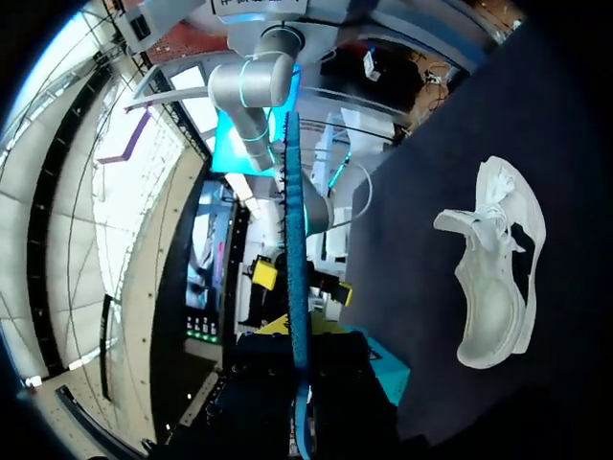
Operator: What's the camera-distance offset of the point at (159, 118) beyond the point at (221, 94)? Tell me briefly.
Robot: The point at (159, 118) sits 3.03 metres further back.
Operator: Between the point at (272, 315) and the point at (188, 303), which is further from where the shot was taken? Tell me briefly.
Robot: The point at (188, 303) is the more distant one.
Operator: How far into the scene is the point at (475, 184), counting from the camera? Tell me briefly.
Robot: It's roughly 0.27 metres from the lens.
